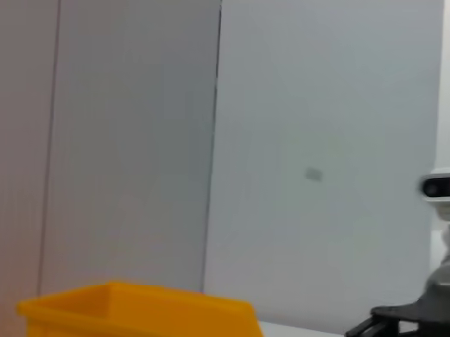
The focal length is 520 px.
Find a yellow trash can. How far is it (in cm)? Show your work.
Position in the image: (114, 324)
Edges: (28, 325), (258, 325)
Size in pixels = 258 - 28 = 230 px
Real size ≈ 22.2 cm
Distance from the camera = focal length × real size / size in pixels = 520 × 22.2 / 230 = 50.2 cm
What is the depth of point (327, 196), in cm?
92.0
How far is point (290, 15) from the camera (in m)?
0.96
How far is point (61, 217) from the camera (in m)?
0.63
